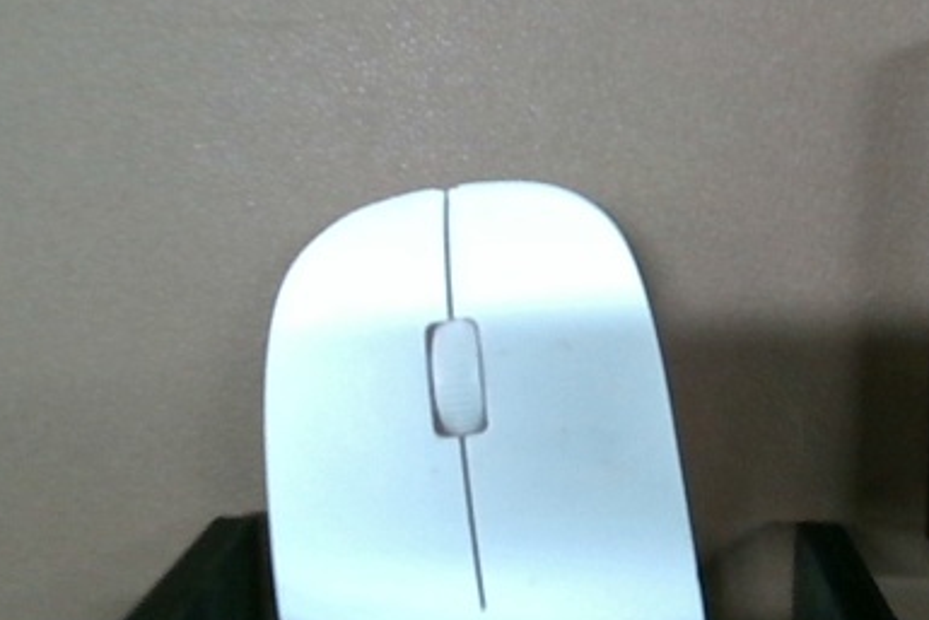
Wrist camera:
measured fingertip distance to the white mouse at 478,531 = 0.042 metres.
